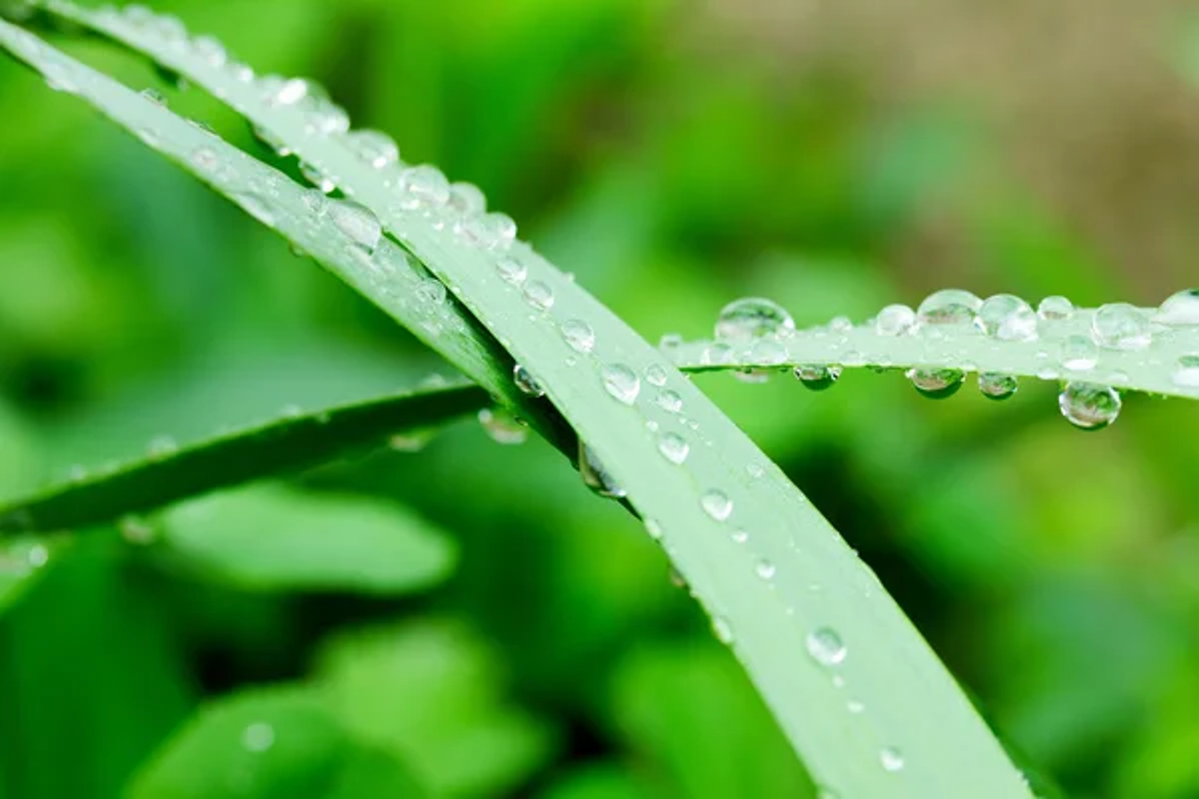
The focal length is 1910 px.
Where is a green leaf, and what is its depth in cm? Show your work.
Pixel: (308, 542)
Edge pixels: (162, 526), (454, 556)
Size in pixels = sqrt((454 - 162)^2 + (556 - 526)^2) = 294 px
Real size: about 2.0 cm
Depth = focal length * real size / size in pixels = 1910 * 2.0 / 294 = 13.0 cm
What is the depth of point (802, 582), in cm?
7.7
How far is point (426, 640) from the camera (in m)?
0.16
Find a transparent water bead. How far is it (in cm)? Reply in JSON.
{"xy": [754, 320], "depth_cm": 9.5}
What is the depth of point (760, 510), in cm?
7.9
